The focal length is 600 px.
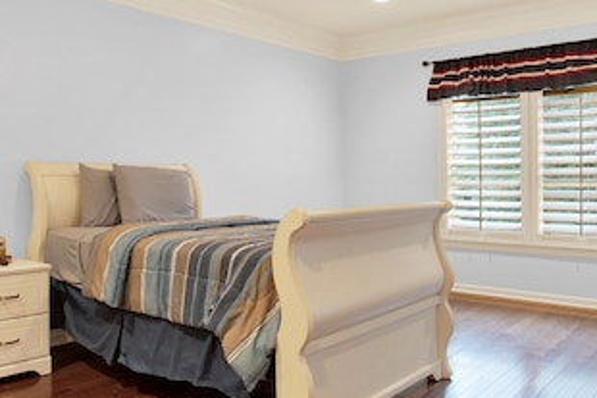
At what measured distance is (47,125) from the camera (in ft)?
12.1

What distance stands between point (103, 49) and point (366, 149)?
317 cm

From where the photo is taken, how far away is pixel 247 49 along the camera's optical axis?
5.32m

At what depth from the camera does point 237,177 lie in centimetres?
523

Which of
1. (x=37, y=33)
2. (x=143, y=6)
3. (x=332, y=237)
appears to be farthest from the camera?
(x=143, y=6)

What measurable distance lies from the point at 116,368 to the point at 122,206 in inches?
39.3

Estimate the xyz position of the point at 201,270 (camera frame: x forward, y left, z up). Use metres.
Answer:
(2.65, 0.44, -0.32)

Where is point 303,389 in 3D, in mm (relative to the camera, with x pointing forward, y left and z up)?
(2247, -7, -700)

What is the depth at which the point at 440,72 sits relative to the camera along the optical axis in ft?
19.2

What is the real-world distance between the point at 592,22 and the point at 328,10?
6.90 ft

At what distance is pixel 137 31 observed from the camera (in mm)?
4306

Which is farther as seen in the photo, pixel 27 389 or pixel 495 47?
pixel 495 47

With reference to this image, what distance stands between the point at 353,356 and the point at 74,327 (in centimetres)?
177

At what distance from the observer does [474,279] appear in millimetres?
5756

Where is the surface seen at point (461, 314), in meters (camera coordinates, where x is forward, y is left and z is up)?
(4.96, -1.25, -0.90)

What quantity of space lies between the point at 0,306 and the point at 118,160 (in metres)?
1.48

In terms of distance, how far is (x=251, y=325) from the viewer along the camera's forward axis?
2.41m

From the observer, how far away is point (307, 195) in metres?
6.04

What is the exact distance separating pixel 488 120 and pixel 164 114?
2924 millimetres

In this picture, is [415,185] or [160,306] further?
[415,185]

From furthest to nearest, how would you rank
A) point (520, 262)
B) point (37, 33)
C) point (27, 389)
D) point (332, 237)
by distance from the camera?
point (520, 262)
point (37, 33)
point (27, 389)
point (332, 237)

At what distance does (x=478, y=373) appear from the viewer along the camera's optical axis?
3515 millimetres

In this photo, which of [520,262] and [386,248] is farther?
[520,262]
